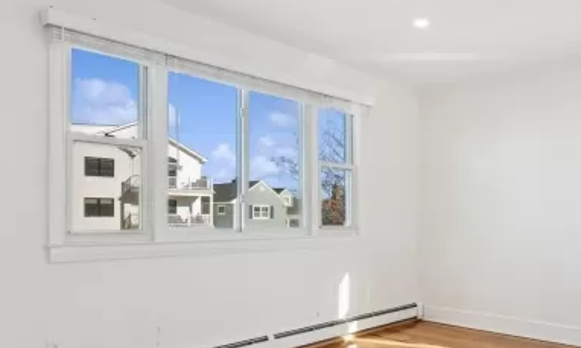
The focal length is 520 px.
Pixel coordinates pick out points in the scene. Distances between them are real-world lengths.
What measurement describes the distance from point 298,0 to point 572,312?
3.41 meters

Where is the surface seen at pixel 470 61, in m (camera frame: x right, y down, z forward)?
(1.64, -1.01, 4.56)

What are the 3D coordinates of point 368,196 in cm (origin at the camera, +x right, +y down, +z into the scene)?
(79, 23, 499)

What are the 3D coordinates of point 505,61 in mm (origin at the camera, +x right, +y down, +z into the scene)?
(1946, -1007, 4503)

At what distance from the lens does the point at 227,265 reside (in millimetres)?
3851

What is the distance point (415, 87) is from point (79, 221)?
12.0 feet

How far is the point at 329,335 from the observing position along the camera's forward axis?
14.7ft

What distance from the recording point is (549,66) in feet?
14.7

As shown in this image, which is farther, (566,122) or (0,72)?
(566,122)

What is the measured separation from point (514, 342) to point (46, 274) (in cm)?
368

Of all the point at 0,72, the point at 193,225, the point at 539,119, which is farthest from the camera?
the point at 539,119

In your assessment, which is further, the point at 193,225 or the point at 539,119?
the point at 539,119

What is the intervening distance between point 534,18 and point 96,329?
3534mm

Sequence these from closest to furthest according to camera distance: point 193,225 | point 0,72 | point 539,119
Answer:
point 0,72, point 193,225, point 539,119

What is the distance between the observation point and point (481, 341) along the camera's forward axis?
437 cm

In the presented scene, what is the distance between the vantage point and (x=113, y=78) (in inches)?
137

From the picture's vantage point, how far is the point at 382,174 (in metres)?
5.16

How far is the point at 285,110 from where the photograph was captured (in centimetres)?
447

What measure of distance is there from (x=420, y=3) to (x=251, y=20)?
122cm

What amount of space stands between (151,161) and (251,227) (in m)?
0.99

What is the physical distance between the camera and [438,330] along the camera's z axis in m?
4.82

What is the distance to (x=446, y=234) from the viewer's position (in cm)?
521

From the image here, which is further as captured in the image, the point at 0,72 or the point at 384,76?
the point at 384,76
